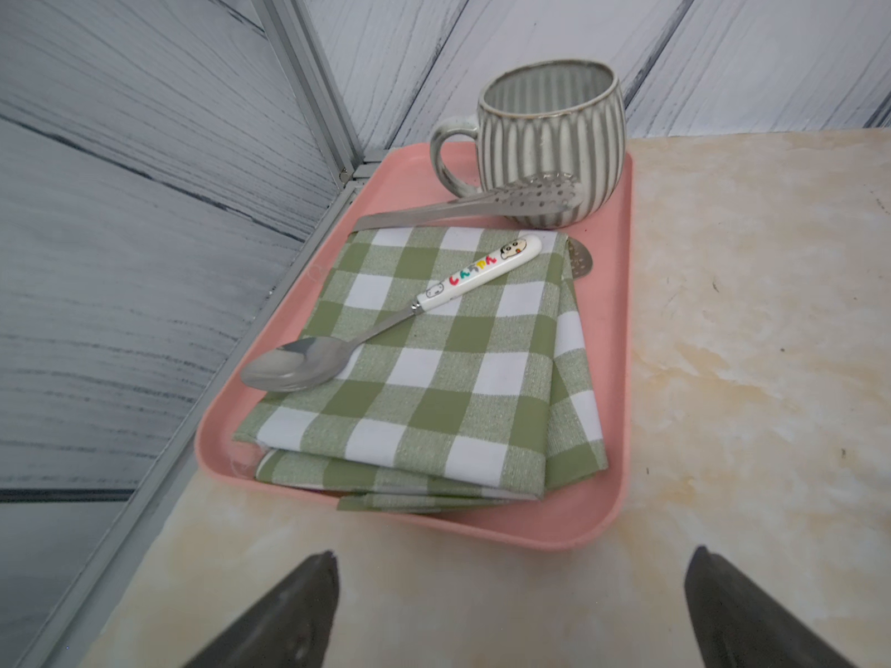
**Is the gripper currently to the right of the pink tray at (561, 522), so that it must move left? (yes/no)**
no

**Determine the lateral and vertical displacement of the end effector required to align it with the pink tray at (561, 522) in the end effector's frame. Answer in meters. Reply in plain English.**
To center the pink tray at (561, 522) on the tool axis, the gripper moves 0.025 m to the right and 0.042 m down.

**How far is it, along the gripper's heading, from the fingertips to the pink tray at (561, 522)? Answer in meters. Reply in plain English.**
To be level with the pink tray at (561, 522), the gripper must still advance 0.048 m.

